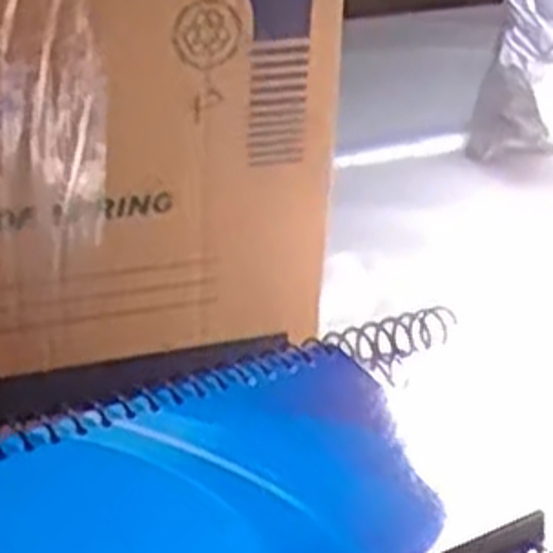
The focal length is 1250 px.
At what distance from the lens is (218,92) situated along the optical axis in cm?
58.4

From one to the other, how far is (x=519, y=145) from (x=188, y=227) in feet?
1.592

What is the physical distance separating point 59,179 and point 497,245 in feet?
1.233

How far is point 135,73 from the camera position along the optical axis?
563 millimetres

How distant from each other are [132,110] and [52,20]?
0.181ft

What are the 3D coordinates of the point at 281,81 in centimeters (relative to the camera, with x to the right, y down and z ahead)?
(0.3, -9.1, 59.4)

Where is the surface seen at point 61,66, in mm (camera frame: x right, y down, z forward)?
(-92, -90, 549)

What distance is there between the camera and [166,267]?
0.613 meters

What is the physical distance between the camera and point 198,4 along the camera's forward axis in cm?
55.9

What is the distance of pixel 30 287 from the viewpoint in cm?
58.9

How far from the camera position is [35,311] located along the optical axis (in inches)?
23.48

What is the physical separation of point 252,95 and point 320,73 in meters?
0.035

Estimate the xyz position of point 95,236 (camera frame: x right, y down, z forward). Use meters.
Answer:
(-0.084, -0.019, 0.591)

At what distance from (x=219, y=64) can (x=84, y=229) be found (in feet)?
0.322

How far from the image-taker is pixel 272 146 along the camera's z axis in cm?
60.7

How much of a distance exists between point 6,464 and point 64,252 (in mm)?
319

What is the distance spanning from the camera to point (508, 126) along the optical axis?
101.9cm

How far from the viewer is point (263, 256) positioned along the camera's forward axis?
2.073 feet
